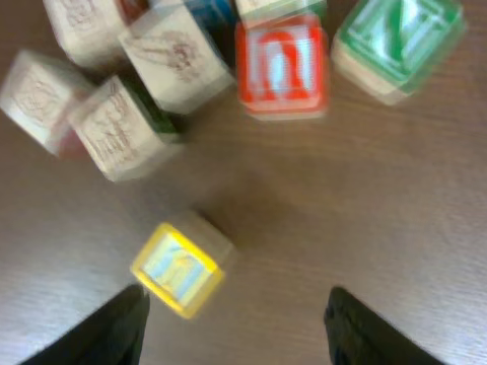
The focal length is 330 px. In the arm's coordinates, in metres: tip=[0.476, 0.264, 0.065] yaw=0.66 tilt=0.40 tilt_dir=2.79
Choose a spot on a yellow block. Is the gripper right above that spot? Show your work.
Yellow block: pixel (179, 269)
Going straight down, the gripper lands at: (266, 238)
Gap right in the image ≈ -0.033 m
Gap up in the image ≈ -0.008 m
Image right, in the arm's axes = (cos(yaw), sin(yaw)) = (cos(0.66), sin(0.66)) = (0.790, 0.613)
Image up, in the arm's axes = (-sin(yaw), cos(yaw)) = (-0.613, 0.790)
Move = gap right · image right + gap up · image up = -0.033 · (0.790, 0.613) + (-0.008) · (-0.613, 0.790) = (-0.021, -0.027) m
New position = tip + move = (0.476, 0.264) + (-0.021, -0.027) = (0.455, 0.237) m
Length of the move = √((-0.021)² + (-0.027)²) = 0.034 m
Lined up (within 0.02 m)? 0.034 ≥ 0.02, so no
